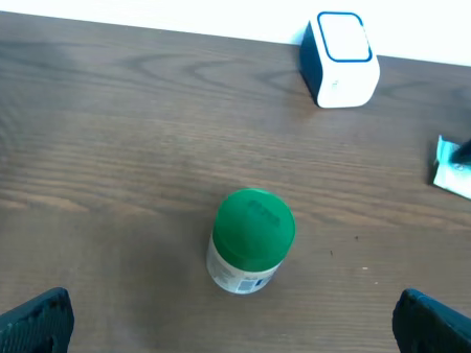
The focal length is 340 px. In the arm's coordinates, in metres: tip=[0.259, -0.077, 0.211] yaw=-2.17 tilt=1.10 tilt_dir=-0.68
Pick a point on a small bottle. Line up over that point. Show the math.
Small bottle: pixel (251, 240)
Spot straight below the gripper: below the image
Offset right in the image ≈ 0.038 m
Offset up in the image ≈ 0.094 m
Image right, in the arm's axes = (cos(yaw), sin(yaw)) = (cos(-2.17), sin(-2.17)) = (-0.564, -0.826)
Image up, in the arm's axes = (-sin(yaw), cos(yaw)) = (0.826, -0.564)
Move = offset right · image right + offset up · image up = 0.038 · (-0.564, -0.826) + 0.094 · (0.826, -0.564) = (0.056, -0.084) m
Target = tip + move = (0.259, -0.077) + (0.056, -0.084) = (0.315, -0.161) m
Distance to move = √(0.056² + (-0.084)²) = 0.101 m
Lined up already (within 0.02 m)? 0.101 ≥ 0.02, so no
